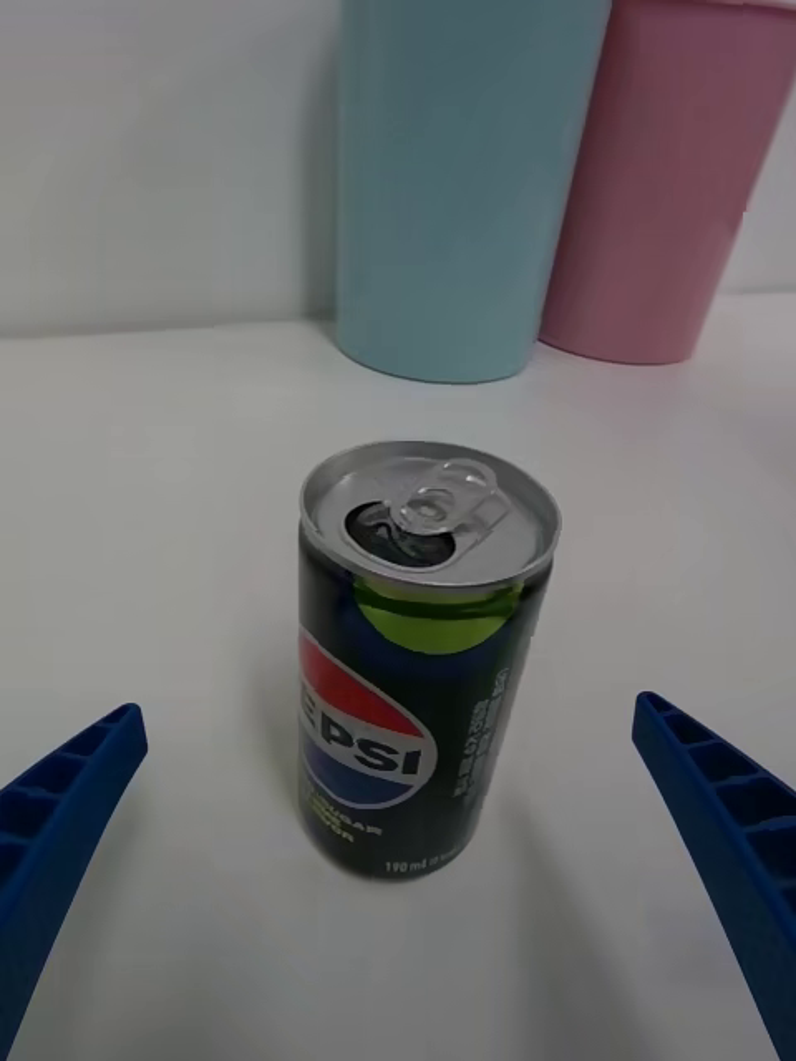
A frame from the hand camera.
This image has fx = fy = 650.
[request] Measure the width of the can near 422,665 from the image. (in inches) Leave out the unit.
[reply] 1.9
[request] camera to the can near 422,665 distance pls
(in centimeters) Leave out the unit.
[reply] 12.2
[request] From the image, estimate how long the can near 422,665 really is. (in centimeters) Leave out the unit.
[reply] 11.0
